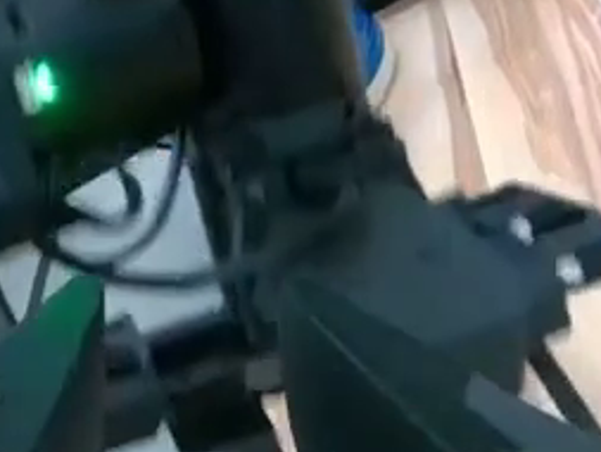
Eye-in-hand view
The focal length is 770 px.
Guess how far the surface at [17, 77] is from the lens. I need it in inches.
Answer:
6.0 in.
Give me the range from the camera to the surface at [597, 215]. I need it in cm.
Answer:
25.7 cm.
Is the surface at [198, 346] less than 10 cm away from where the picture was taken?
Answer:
No.
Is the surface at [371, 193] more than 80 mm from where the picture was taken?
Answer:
Yes.
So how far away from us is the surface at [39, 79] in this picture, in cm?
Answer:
15.6 cm.
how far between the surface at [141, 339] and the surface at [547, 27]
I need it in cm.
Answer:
32.5 cm.
